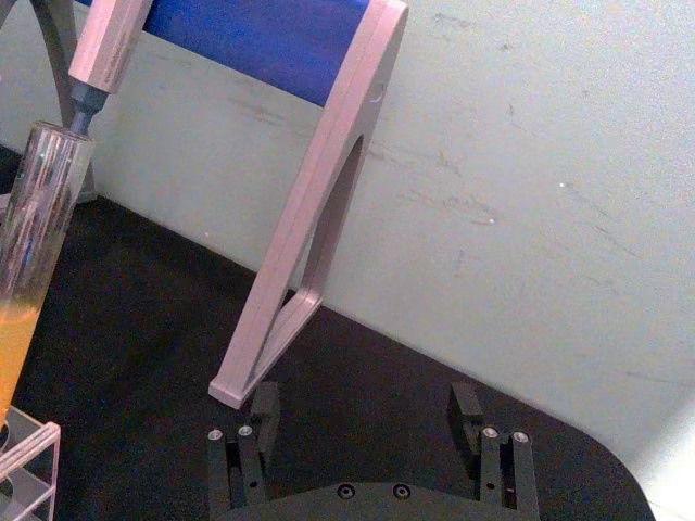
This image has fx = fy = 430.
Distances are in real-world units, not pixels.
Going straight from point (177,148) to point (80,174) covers 12.4 inches.
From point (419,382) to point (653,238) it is 9.1 inches.
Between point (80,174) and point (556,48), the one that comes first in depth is point (80,174).
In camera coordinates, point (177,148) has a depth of 17.4 inches.
